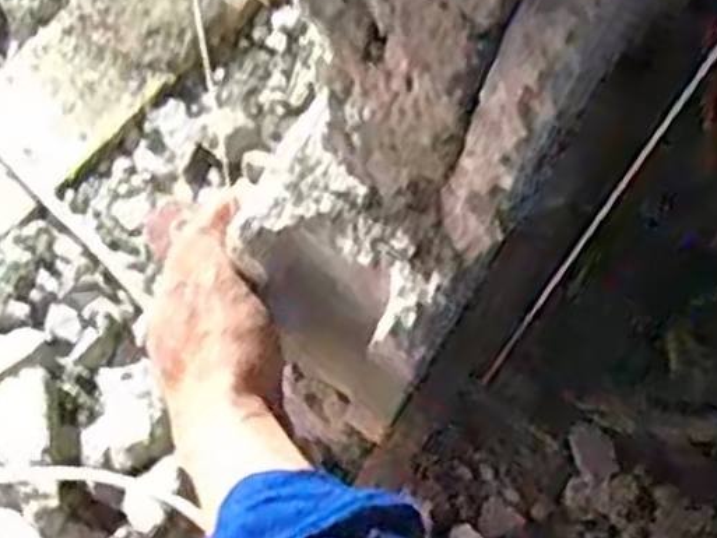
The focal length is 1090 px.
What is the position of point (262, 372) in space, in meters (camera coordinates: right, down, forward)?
(-0.039, 0.042, 0.438)

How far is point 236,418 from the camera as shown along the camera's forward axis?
42.1 centimetres

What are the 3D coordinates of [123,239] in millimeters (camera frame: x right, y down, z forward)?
(-161, -20, 739)

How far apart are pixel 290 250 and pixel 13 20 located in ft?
1.536

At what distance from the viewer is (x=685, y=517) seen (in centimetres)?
62.8

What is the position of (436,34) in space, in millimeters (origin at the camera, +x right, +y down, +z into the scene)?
(21, -65, 307)

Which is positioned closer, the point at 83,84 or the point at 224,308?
the point at 224,308

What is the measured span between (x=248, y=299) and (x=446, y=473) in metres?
0.249

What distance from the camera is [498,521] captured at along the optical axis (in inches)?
25.39

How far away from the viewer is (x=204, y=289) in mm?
451

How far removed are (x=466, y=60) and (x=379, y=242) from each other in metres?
0.120

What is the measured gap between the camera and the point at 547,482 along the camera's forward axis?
0.648 meters

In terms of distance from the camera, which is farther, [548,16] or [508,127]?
[508,127]

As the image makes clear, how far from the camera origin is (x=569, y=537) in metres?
0.638

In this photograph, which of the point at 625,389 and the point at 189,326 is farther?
the point at 625,389

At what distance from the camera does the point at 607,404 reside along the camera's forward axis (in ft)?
2.151

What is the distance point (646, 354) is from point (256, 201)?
32.3 centimetres

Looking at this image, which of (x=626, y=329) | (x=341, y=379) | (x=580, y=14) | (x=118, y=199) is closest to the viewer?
(x=580, y=14)

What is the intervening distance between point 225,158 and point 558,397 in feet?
0.924

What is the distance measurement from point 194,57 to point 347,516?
19.65 inches

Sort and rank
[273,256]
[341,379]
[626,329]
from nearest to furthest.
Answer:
[273,256] < [341,379] < [626,329]

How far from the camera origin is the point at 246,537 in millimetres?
357

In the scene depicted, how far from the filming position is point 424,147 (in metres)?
0.379
